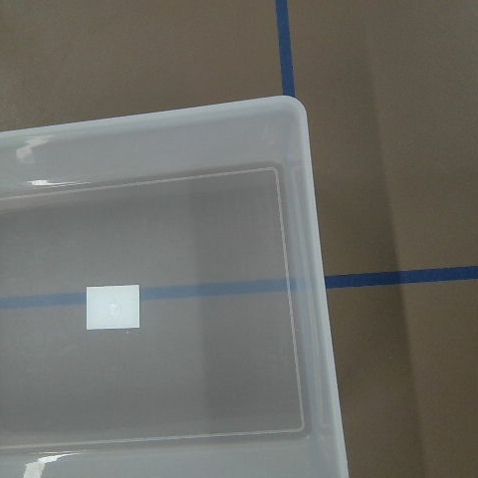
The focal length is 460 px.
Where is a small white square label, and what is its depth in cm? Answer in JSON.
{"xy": [112, 304], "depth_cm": 38.5}
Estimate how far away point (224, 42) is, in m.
0.404
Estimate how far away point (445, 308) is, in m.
0.357
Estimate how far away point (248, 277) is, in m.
0.376
